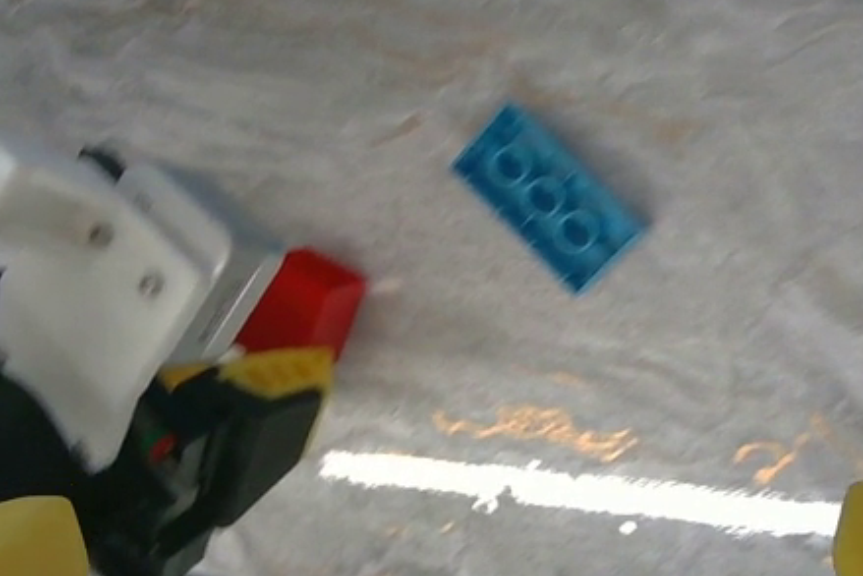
If the image were wrongly displayed as its mirror image, which way would one look from the red lego located at (311, 303) to find the light blue lego located at (519, 170), left or right?
left
If the robot clears objects from left to right in the image, which does it pick first, the red lego located at (311, 303) or the light blue lego located at (519, 170)?
the red lego
